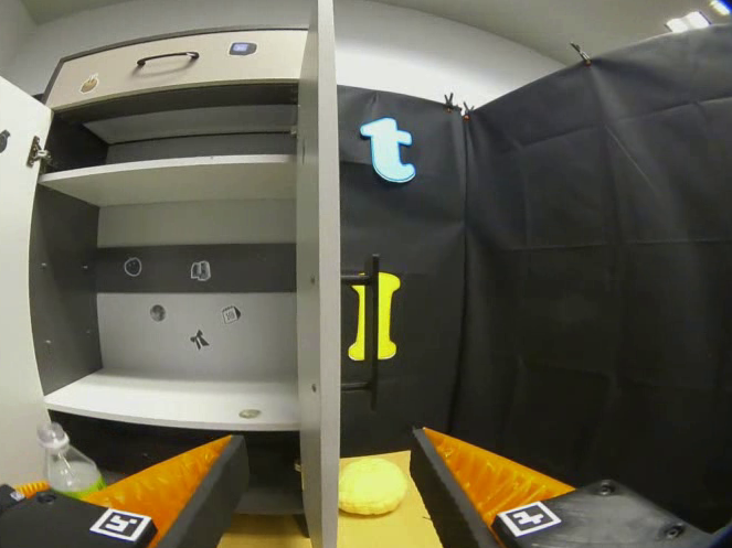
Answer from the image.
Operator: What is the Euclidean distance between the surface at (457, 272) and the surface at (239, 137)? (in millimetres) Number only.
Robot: 899
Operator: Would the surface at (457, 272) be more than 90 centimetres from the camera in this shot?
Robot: yes
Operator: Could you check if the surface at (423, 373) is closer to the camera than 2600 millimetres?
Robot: yes
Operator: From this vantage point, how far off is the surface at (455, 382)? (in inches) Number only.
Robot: 49.4
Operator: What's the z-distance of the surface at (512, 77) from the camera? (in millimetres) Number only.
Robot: 2023
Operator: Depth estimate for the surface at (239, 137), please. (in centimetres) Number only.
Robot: 76.4
